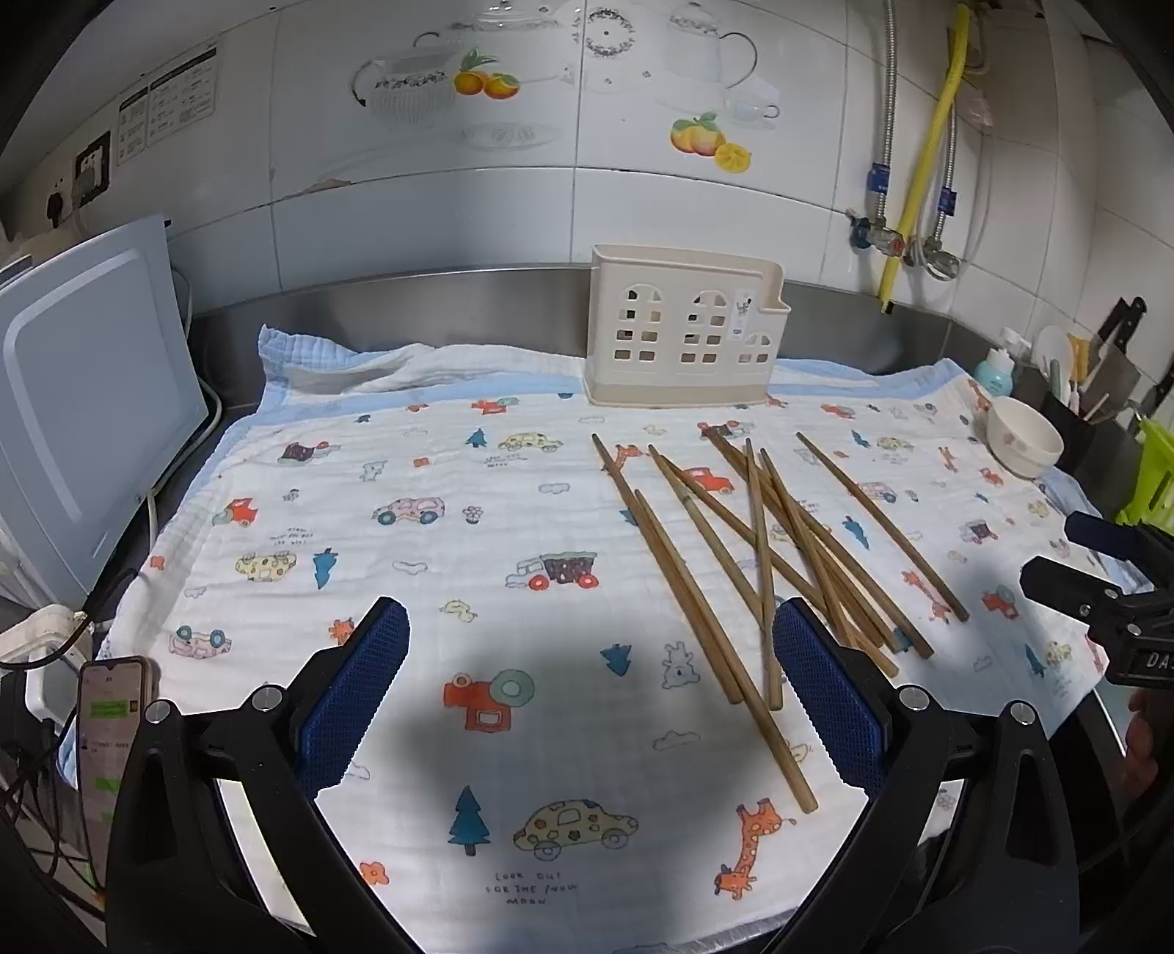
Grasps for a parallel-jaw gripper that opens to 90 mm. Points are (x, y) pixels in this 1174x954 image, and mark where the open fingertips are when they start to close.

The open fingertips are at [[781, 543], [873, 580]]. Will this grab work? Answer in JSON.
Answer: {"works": false, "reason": "slips"}

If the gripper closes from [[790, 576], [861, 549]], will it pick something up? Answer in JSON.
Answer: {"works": true}

